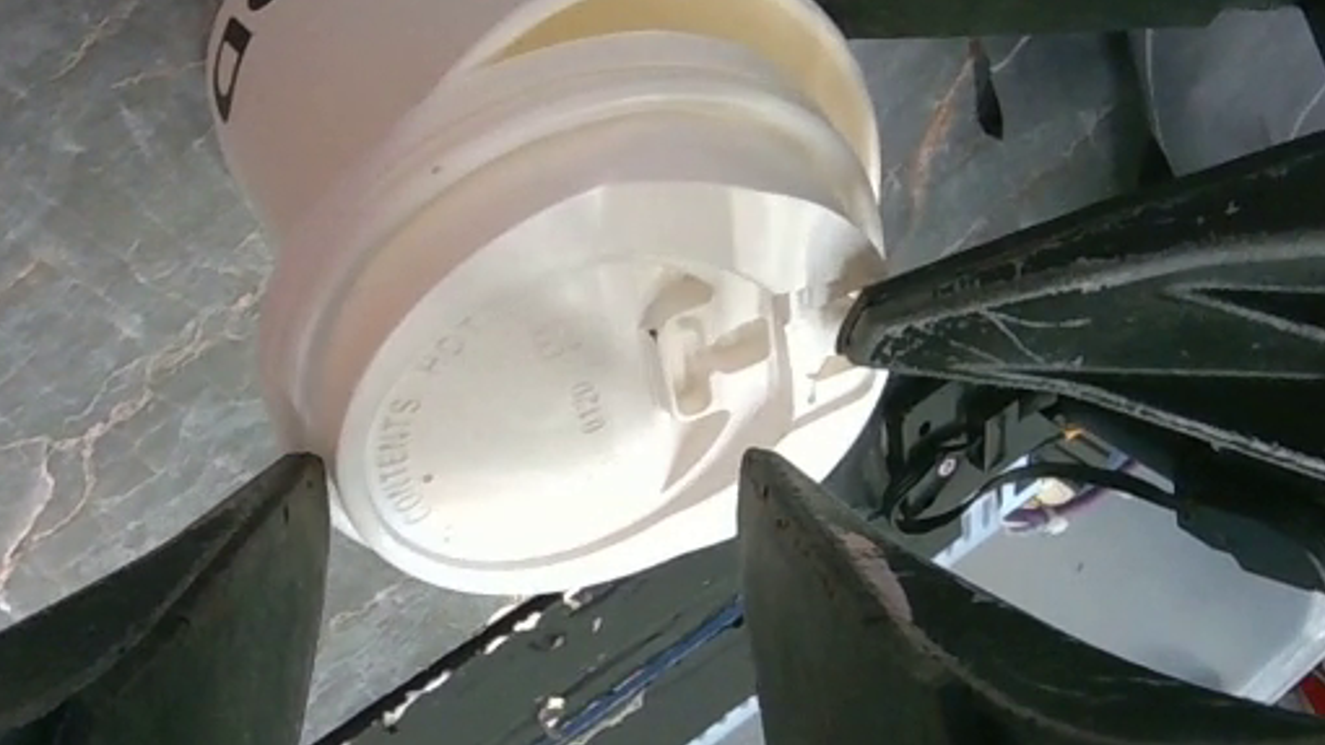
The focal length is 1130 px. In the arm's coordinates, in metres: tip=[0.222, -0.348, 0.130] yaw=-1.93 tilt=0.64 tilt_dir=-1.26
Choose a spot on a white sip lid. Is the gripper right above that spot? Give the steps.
White sip lid: pixel (567, 284)
Spot straight below the gripper: (526, 472)
Offset right in the picture: about 0.003 m
Offset up in the picture: about 0.030 m
Picture right, in the arm's axes = (cos(yaw), sin(yaw)) = (cos(-1.93), sin(-1.93)) = (-0.352, -0.936)
Picture up, in the arm's axes = (-sin(yaw), cos(yaw)) = (0.936, -0.352)
Move = offset right * picture right + offset up * picture up = 0.003 * (-0.352, -0.936) + 0.030 * (0.936, -0.352) = (0.027, -0.013) m
Goal = tip + move = (0.222, -0.348) + (0.027, -0.013) = (0.249, -0.361) m
Distance to move = sqrt(0.027^2 + (-0.013)^2) = 0.030 m
Lined up (within 0.02 m)? 0.030 >= 0.02, so no
